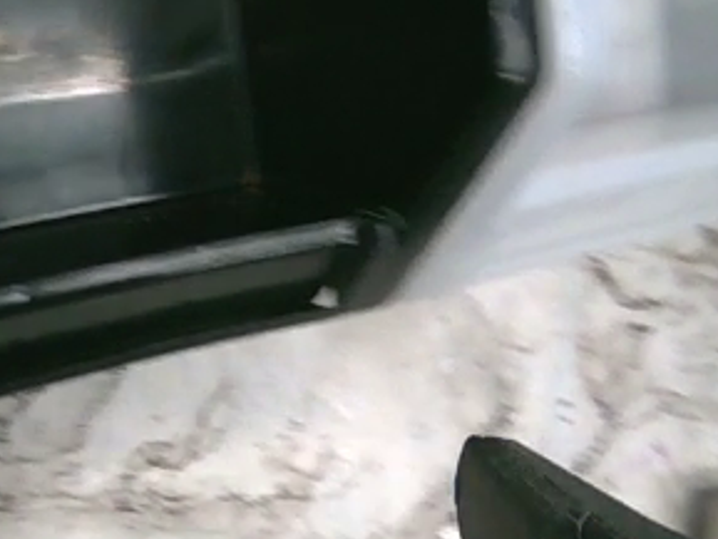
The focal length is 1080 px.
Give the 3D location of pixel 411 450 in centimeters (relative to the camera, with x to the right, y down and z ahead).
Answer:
(1.1, 4.3, 25.9)

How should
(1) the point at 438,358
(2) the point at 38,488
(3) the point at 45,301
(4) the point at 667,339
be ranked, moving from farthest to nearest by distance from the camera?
(4) the point at 667,339, (1) the point at 438,358, (2) the point at 38,488, (3) the point at 45,301

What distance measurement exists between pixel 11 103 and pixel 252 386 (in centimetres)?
8.0

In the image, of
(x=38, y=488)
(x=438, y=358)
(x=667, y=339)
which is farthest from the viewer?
(x=667, y=339)

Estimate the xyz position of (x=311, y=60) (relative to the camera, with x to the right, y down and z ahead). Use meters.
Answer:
(-0.010, -0.039, 0.208)

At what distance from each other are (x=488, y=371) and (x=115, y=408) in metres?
0.097

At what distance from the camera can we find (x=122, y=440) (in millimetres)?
218

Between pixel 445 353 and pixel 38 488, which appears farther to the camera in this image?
pixel 445 353

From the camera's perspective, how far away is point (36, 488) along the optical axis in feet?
0.683

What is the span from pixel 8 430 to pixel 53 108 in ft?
0.209

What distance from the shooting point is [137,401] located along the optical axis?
0.219m

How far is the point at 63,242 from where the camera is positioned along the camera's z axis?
19.0 cm

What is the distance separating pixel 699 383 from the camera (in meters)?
0.312

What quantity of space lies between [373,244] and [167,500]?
2.93 inches

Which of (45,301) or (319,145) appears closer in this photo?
(45,301)

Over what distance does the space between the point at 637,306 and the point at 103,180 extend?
0.153 m

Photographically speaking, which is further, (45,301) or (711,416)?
(711,416)

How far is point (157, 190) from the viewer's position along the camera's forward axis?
0.215 m

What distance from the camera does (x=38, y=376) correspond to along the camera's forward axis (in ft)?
0.567

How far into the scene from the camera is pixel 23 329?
162mm

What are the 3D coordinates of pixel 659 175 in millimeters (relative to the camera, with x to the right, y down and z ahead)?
(60, -19, 232)

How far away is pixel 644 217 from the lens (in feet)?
0.802

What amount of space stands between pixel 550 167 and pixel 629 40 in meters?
0.076
